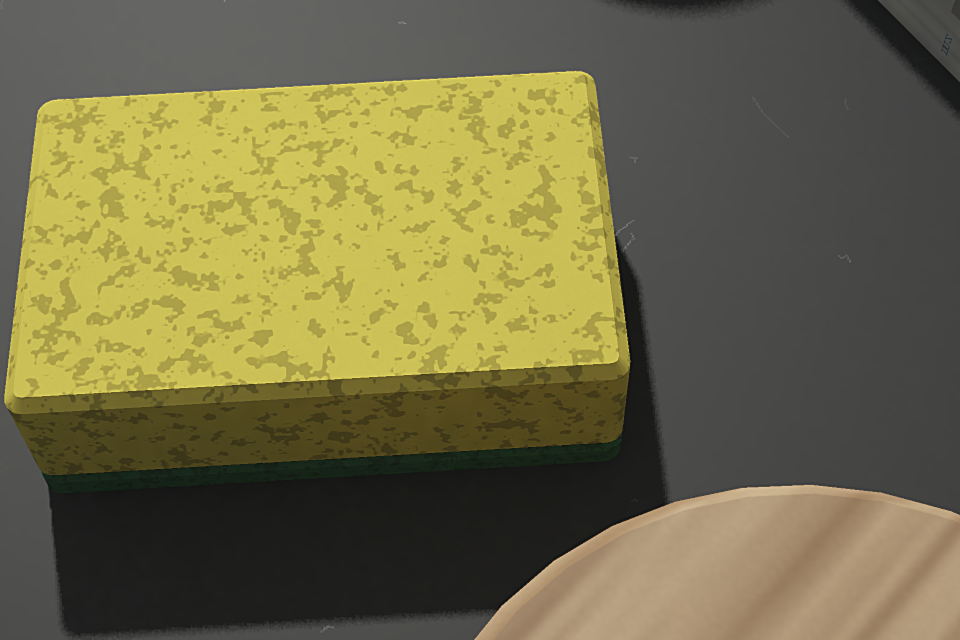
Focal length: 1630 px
Question: Check the length of the sponge near x=318, y=284.
a. 4.0 inches b. 2.4 inches
Answer: a. 4.0 inches

Question: How wide is the sponge near x=318, y=284, so I know how far to open the claw?
a. 2.8 inches b. 4.9 inches
Answer: a. 2.8 inches

Question: what depth is the sponge near x=318, y=284 at
a. 10.9 inches b. 20.7 inches c. 5.8 inches d. 39.2 inches
Answer: a. 10.9 inches

